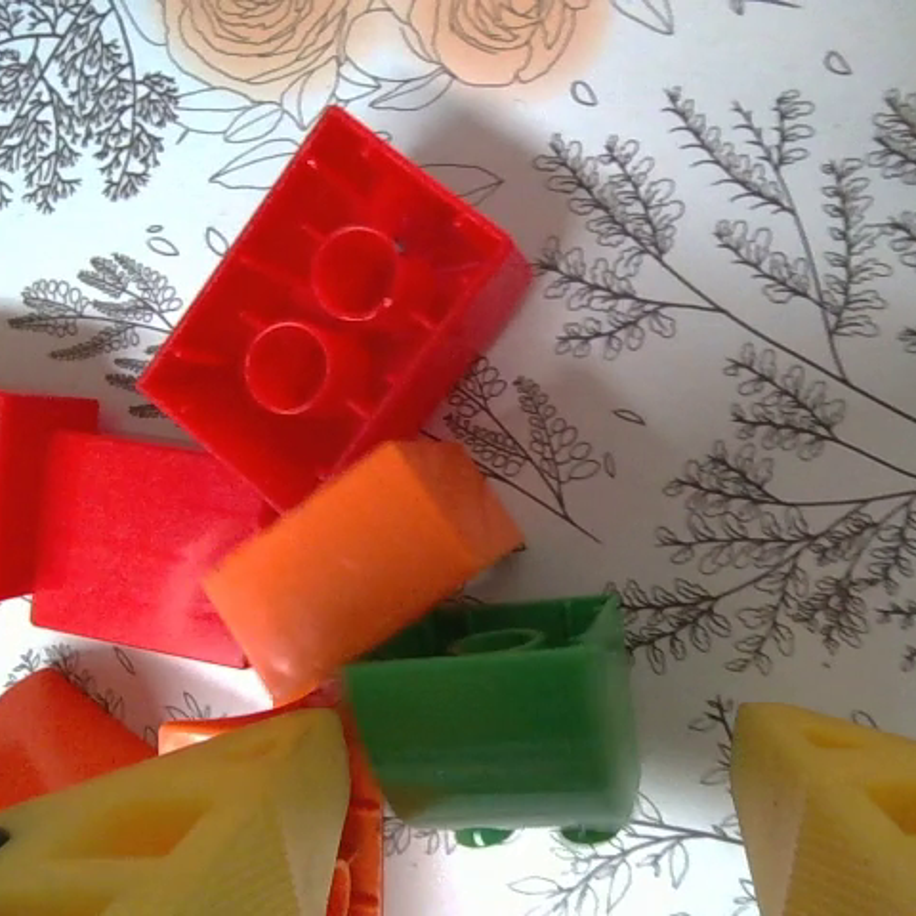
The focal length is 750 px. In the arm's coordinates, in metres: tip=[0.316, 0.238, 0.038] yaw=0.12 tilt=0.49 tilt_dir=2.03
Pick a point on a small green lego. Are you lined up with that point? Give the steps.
Small green lego: pixel (497, 733)
Where the gripper would land: (539, 741)
Error right in the picture ≈ -0.004 m
Error up in the picture ≈ 0.003 m
Picture right, in the arm's axes = (cos(yaw), sin(yaw)) = (cos(0.12), sin(0.12)) = (0.993, 0.120)
Picture up, in the arm's axes = (-sin(yaw), cos(yaw)) = (-0.120, 0.993)
Move = error right * picture right + error up * picture up = -0.004 * (0.993, 0.120) + 0.003 * (-0.120, 0.993) = (-0.004, 0.002) m
Target = tip + move = (0.316, 0.238) + (-0.004, 0.002) = (0.312, 0.240) m
Distance to move = sqrt((-0.004)^2 + 0.002^2) = 0.004 m
Lined up (within 0.02 m)? 0.004 < 0.02, so yes
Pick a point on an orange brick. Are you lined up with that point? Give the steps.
Orange brick: pixel (363, 562)
Where the gripper would land: (539, 741)
Error right in the picture ≈ -0.019 m
Error up in the picture ≈ 0.023 m
Picture right, in the arm's axes = (cos(yaw), sin(yaw)) = (cos(0.12), sin(0.12)) = (0.993, 0.120)
Picture up, in the arm's axes = (-sin(yaw), cos(yaw)) = (-0.120, 0.993)
Move = error right * picture right + error up * picture up = -0.019 * (0.993, 0.120) + 0.023 * (-0.120, 0.993) = (-0.022, 0.021) m
Target = tip + move = (0.316, 0.238) + (-0.022, 0.021) = (0.294, 0.259) m
Distance to move = sqrt((-0.022)^2 + 0.021^2) = 0.030 m
Lined up (within 0.02 m)? 0.030 >= 0.02, so no
